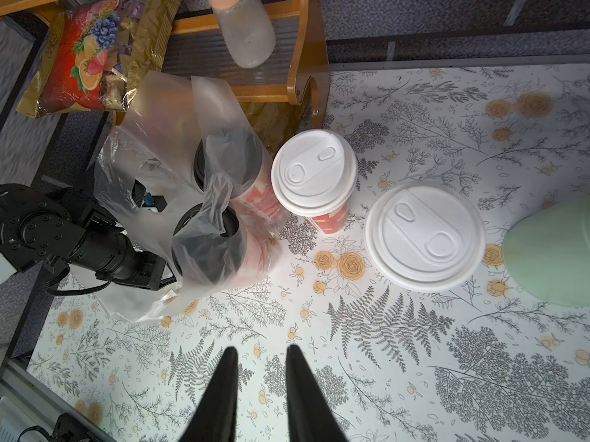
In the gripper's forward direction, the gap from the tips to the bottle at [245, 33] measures 0.316 m.
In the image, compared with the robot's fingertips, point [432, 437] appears lower.
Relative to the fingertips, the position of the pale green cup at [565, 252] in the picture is higher.
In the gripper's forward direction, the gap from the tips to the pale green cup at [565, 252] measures 0.136 m.
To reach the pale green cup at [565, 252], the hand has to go right.
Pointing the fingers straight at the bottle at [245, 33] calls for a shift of 0.019 m to the left and 0.132 m up.
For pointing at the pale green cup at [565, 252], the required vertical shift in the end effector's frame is down.
